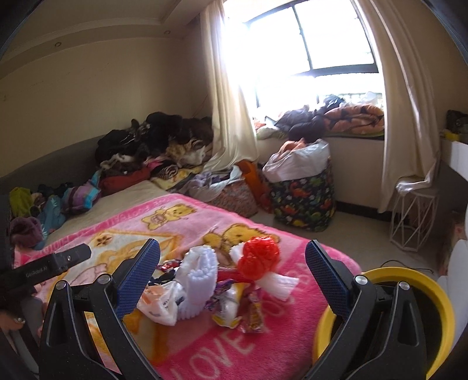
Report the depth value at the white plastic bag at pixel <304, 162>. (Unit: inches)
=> 42.5 inches
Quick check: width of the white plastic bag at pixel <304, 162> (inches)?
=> 7.5 inches
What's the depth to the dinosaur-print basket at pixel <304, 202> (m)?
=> 1.156 meters
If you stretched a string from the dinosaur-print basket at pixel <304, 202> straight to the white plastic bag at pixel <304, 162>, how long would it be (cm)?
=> 27.0 centimeters
